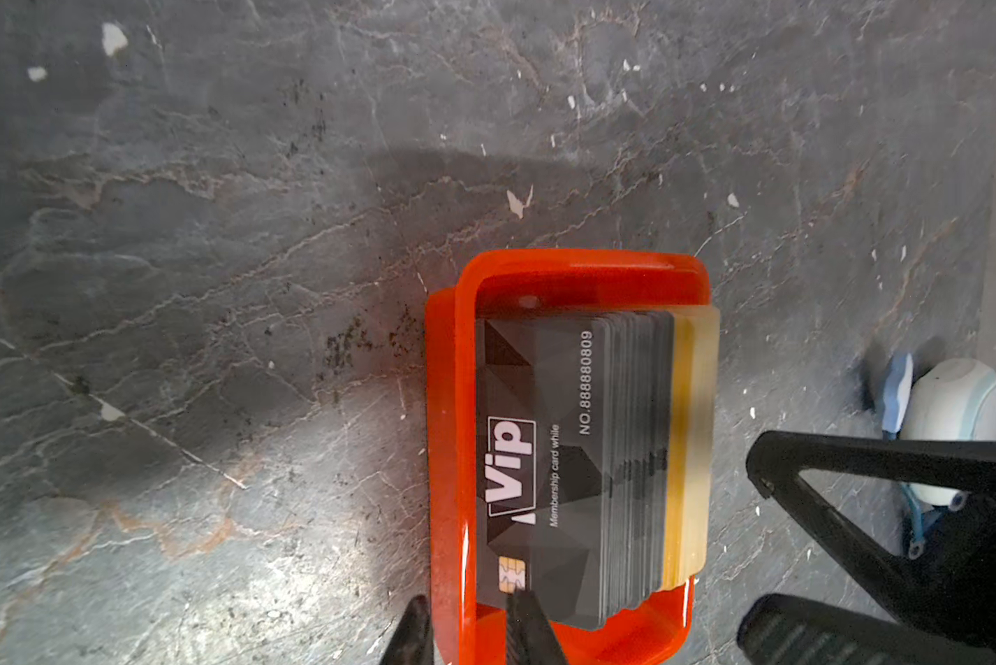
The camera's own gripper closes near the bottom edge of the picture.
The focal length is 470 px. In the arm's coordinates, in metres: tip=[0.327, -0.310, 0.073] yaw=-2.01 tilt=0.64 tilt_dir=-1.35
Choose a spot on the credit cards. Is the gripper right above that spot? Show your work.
Credit cards: at (559, 468)
Where the gripper would land: (370, 515)
Offset right in the image ≈ 0.044 m
Offset up in the image ≈ 0.016 m
Image right, in the arm's axes = (cos(yaw), sin(yaw)) = (cos(-2.01), sin(-2.01)) = (-0.425, -0.905)
Image up, in the arm's axes = (-sin(yaw), cos(yaw)) = (0.905, -0.425)
Move = offset right × image right + offset up × image up = 0.044 × (-0.425, -0.905) + 0.016 × (0.905, -0.425) = (-0.004, -0.047) m
New position = tip + move = (0.327, -0.310) + (-0.004, -0.047) = (0.323, -0.357) m
Length of the move = √((-0.004)² + (-0.047)²) = 0.047 m
Lined up (within 0.02 m)? 0.047 ≥ 0.02, so no
